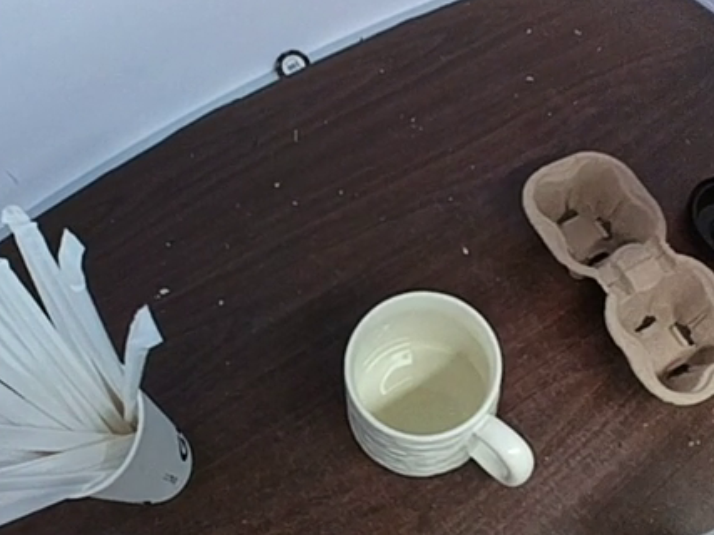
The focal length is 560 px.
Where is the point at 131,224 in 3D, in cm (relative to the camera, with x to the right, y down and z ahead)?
(-21.2, -4.1, 49.9)

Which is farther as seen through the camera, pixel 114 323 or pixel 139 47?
pixel 139 47

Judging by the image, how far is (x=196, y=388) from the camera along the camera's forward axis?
1.339ft

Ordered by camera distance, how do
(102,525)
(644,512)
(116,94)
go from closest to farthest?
(644,512) < (102,525) < (116,94)

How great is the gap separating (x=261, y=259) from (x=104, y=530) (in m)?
0.251

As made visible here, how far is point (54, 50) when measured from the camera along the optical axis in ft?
1.477

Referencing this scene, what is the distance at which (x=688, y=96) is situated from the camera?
513 millimetres

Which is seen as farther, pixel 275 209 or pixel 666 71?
pixel 666 71

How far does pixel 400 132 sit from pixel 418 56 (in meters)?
0.120

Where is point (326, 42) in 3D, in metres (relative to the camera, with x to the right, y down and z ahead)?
(-0.034, -0.261, 0.619)

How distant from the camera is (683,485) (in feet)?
1.078

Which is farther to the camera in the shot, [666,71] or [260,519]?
[666,71]

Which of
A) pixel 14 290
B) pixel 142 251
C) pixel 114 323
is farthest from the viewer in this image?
pixel 142 251

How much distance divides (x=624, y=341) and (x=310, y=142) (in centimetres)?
33.1

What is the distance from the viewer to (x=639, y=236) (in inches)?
15.98

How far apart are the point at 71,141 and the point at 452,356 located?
443 millimetres

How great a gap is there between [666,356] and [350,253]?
0.860 feet

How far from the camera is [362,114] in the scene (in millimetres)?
536

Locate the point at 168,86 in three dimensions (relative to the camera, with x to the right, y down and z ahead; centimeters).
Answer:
(-19.8, -19.3, 55.2)

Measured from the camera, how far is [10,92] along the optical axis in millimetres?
451

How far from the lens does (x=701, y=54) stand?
54.6 cm

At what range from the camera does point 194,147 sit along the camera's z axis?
54.1 cm

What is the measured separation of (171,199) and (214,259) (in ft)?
0.293
